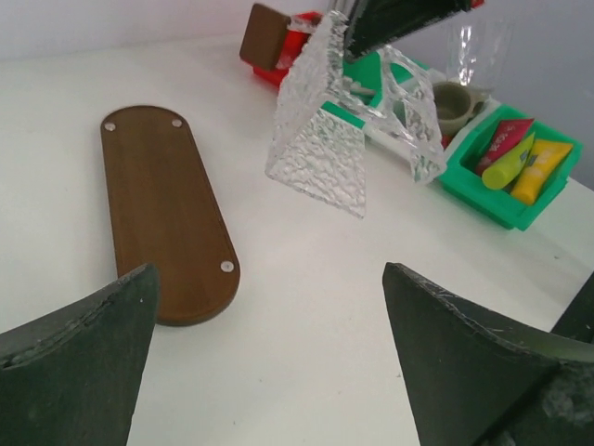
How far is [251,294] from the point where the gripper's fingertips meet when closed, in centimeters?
22.3

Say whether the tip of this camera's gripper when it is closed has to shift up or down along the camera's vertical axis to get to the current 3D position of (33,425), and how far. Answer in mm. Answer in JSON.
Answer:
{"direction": "down", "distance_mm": 18}

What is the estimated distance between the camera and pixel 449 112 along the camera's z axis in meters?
0.544

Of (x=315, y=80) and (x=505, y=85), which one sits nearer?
(x=315, y=80)

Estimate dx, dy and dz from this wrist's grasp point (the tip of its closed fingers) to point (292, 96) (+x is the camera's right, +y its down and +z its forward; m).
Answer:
(0.006, -0.110, 0.141)

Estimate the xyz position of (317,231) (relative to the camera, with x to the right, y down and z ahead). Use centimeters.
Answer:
(2.2, 1.0, 44.0)

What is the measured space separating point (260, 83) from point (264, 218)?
311mm

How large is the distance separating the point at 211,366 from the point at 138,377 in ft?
0.644

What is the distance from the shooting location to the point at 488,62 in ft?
1.807

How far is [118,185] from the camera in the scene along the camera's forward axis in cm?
38.4

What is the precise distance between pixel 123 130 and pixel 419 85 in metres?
0.324

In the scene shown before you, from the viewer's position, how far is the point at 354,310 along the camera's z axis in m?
0.379

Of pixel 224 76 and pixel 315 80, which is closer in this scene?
pixel 315 80

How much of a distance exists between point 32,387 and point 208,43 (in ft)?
2.448

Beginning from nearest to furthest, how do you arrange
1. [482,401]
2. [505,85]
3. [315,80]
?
[482,401], [315,80], [505,85]

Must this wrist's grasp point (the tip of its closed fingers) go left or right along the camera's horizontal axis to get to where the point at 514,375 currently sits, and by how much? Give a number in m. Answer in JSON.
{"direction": "right", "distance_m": 0.047}

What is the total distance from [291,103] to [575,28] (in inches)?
23.54

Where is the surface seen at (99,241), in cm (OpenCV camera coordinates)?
(-18.6, 1.7, 36.5)

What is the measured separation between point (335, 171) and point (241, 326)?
153 mm

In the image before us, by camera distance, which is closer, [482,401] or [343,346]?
[482,401]

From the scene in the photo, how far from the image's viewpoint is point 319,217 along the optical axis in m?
0.456

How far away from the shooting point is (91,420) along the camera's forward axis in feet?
0.298

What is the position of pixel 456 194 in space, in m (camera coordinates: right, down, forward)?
(0.210, -0.037, 0.539)

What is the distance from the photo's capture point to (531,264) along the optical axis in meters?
0.487

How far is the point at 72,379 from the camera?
0.271 feet

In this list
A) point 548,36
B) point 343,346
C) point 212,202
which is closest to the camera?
point 343,346

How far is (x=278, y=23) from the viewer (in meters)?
0.548
